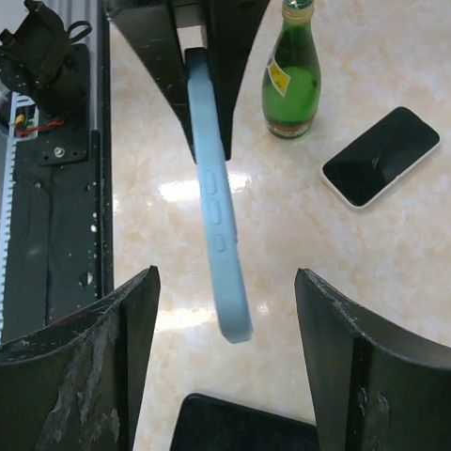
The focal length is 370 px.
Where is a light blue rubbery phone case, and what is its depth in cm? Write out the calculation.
Pixel: (216, 201)
Edges: (200, 198), (230, 193)
Span in pixels = sqrt((230 - 200)**2 + (198 - 193)**2) = 30 px
Actual span ~ 1.3 cm
Distance = focal length * actual span / span in pixels = 370 * 1.3 / 30 = 16.0 cm
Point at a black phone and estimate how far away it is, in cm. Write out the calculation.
Pixel: (400, 140)
Edges: (362, 134), (398, 177)
Span in pixels = sqrt((398 - 362)**2 + (177 - 134)**2) = 56 px
Actual span ~ 7.1 cm
Distance = focal length * actual span / span in pixels = 370 * 7.1 / 56 = 46.9 cm
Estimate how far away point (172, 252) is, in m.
0.451
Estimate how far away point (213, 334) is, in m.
0.417
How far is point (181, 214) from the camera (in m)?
0.464
